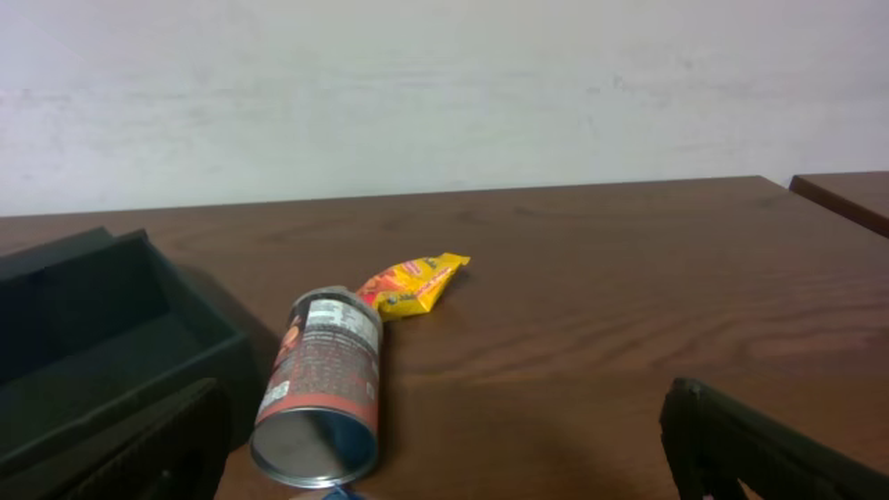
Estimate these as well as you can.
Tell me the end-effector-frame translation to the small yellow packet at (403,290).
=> 3.2 cm left / 11.7 cm down / 25.5 cm forward
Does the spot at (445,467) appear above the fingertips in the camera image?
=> no
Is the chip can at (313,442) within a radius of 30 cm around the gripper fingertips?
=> yes
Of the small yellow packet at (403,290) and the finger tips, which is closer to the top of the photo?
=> the small yellow packet at (403,290)
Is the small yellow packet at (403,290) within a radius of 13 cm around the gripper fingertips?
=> no
